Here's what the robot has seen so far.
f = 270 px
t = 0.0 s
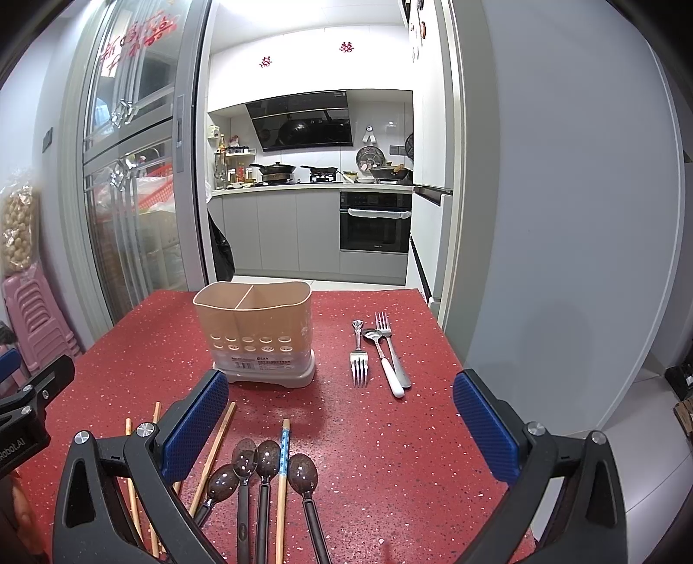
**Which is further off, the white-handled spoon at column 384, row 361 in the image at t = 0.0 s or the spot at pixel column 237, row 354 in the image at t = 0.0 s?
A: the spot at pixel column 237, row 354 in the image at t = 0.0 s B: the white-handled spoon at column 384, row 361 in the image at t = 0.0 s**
B

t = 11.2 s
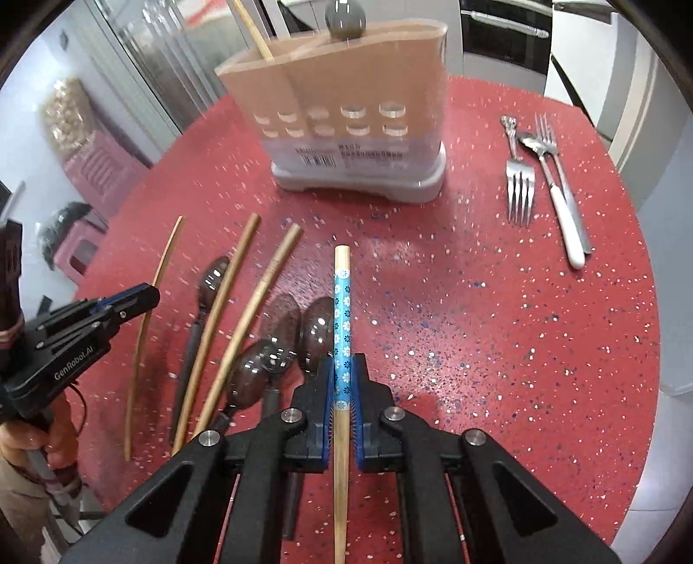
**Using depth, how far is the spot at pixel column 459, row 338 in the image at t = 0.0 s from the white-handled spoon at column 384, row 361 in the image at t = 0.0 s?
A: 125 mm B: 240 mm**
B

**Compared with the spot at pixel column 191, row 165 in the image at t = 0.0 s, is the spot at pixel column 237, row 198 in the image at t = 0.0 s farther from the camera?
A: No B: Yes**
B

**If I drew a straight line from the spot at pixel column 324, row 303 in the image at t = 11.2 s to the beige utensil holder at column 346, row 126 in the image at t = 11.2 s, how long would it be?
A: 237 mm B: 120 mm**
B

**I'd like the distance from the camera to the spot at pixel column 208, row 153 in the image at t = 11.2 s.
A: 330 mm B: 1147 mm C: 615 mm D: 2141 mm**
A

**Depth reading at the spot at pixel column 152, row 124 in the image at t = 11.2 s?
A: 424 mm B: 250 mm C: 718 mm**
C

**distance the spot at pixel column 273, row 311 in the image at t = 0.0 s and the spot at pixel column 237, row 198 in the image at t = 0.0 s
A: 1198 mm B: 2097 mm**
B

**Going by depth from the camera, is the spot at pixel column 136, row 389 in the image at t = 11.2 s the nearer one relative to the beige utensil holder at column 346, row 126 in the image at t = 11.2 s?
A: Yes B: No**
B

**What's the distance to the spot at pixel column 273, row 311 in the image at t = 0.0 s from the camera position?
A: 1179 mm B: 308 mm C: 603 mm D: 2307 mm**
B

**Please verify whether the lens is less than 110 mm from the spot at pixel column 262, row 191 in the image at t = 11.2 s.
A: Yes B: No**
B

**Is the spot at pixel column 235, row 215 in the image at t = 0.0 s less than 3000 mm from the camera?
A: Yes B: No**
A

